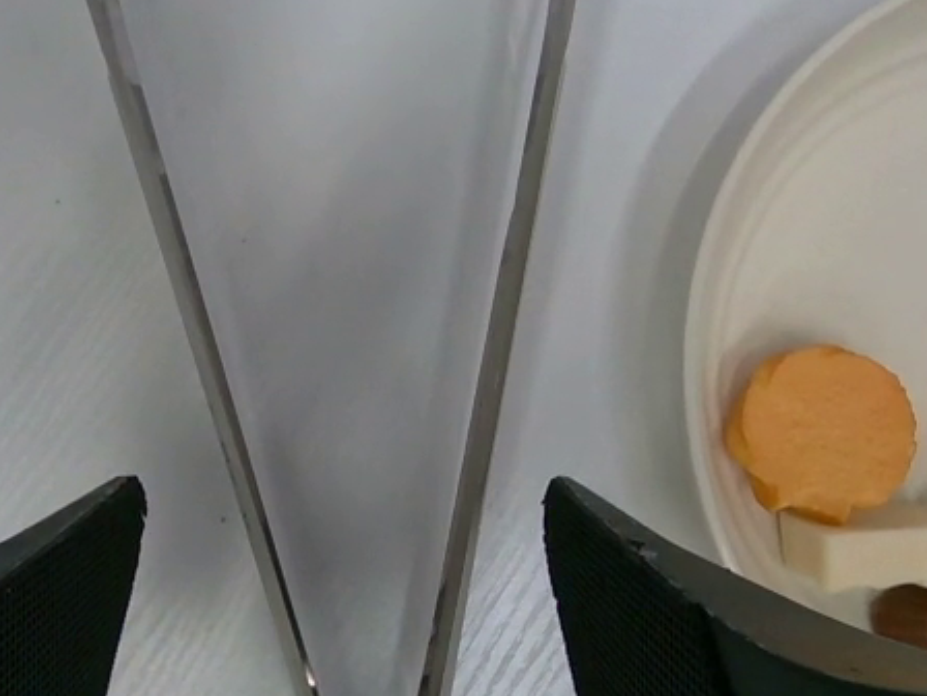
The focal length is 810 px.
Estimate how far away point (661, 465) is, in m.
0.206
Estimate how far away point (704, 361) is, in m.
0.195
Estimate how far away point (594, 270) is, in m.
0.206
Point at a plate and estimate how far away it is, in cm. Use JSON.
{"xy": [861, 233], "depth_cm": 20.4}
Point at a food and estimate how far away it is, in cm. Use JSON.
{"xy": [820, 433], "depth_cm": 18.9}
